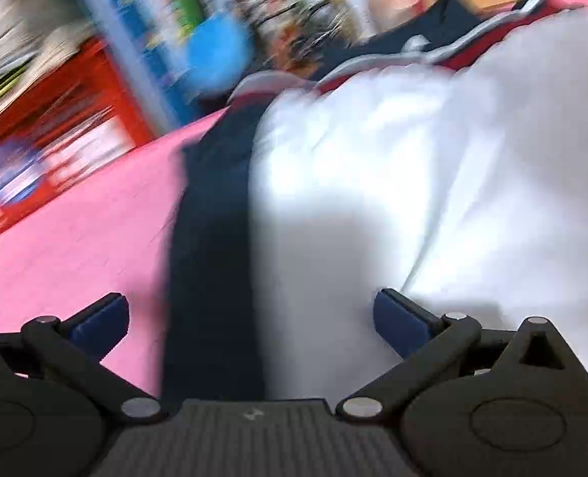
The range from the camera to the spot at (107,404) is 5.9 cm.
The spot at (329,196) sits 16.6 cm from the camera.
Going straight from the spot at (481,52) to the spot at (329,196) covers 17.6 cm.
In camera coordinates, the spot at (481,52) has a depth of 22.6 cm.
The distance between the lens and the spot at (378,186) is 16.3 cm.
